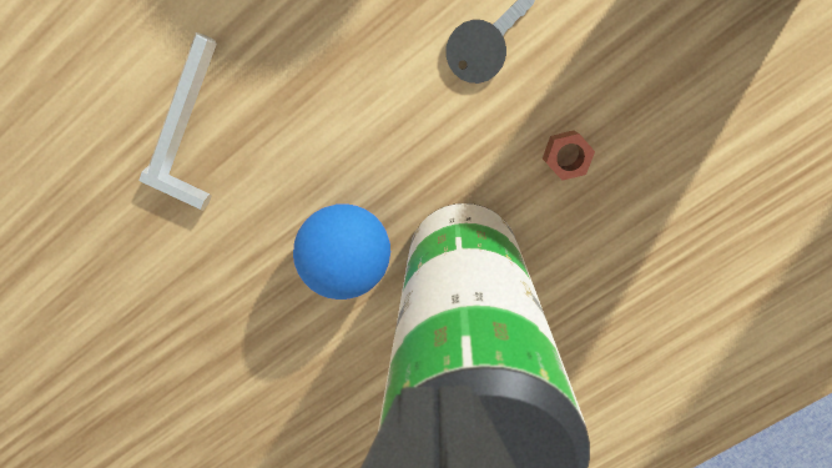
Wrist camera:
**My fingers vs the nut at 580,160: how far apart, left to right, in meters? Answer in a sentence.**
The sideways correction needed to align the end effector with the nut at 580,160 is 0.068 m right.

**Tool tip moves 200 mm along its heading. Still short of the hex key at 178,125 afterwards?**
No.

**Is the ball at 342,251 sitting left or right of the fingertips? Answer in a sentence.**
The ball at 342,251 is positioned to the gripper's left.

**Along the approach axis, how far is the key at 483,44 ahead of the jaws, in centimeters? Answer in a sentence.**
Along the tool axis, the key at 483,44 sits beyond the tool tip by 13.9 cm.

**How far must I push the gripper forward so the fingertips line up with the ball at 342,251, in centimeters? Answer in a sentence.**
Projected onto the approach axis, the distance from the fingertips to the ball at 342,251 comes to 10.3 cm.

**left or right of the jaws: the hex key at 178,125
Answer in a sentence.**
Compared with the jaws, the hex key at 178,125 is off to the left.

